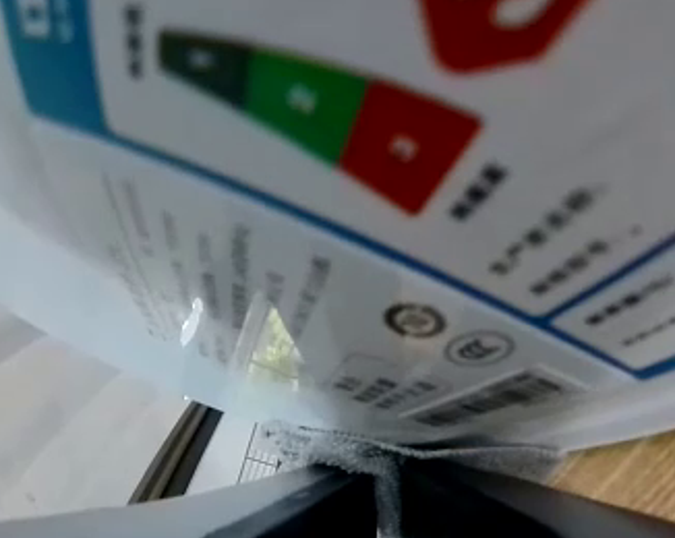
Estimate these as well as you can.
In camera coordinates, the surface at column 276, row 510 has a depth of 63 millimetres.
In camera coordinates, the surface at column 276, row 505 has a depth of 66 millimetres.
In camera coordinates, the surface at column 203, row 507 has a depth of 62 millimetres.
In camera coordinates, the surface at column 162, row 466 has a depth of 485 millimetres.
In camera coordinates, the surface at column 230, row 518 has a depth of 58 millimetres.
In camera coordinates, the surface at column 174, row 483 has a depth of 468 millimetres.
